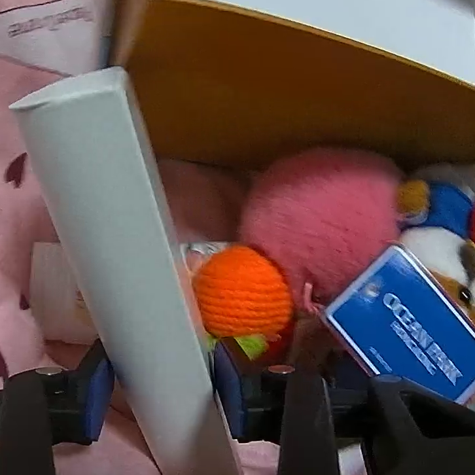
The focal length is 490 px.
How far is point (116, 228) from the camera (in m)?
0.107
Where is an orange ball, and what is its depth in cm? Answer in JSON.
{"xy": [239, 288], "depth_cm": 19.6}
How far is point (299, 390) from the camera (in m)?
0.093
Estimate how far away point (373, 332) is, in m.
0.176
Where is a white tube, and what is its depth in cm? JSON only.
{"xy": [84, 129], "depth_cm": 10.0}
